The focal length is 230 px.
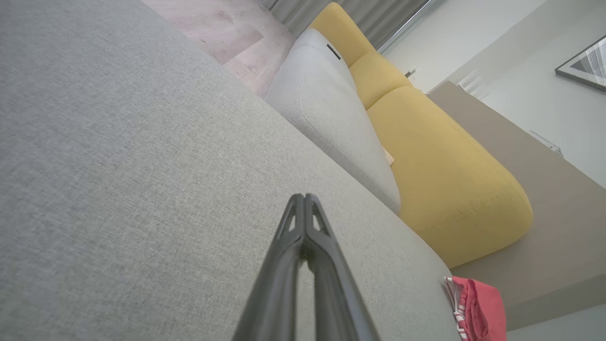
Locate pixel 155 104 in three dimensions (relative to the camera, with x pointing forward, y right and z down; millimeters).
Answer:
(210, -136, -70)

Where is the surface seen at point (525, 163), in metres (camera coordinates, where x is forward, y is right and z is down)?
(0.947, 0.952, -0.075)

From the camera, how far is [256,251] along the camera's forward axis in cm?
19.6

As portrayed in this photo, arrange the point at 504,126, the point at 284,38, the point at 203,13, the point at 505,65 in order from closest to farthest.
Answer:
the point at 504,126, the point at 203,13, the point at 505,65, the point at 284,38

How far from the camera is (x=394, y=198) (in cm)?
82.2

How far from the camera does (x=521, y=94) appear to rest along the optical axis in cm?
146.6

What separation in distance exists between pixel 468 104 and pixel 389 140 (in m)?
0.641

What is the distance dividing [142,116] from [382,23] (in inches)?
151.66

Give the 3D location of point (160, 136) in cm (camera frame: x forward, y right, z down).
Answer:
(19.3, -12.0, -3.8)

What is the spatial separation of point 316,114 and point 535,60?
1.922 metres

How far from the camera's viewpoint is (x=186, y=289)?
5.73 inches

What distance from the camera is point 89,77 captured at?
0.178 meters

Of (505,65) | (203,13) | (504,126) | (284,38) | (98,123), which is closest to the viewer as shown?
(98,123)

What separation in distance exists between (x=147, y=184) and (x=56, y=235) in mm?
58

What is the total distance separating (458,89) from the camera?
5.118 ft

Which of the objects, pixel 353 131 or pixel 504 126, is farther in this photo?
pixel 504 126

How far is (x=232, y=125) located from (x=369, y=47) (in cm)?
285.5

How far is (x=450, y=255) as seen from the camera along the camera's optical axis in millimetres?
853

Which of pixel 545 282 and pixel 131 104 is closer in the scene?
pixel 131 104

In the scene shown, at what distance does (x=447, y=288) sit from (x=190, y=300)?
1.817 ft

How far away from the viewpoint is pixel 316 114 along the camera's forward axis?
0.666 m

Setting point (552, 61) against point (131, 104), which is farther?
point (552, 61)

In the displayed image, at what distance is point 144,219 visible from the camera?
14.9 cm
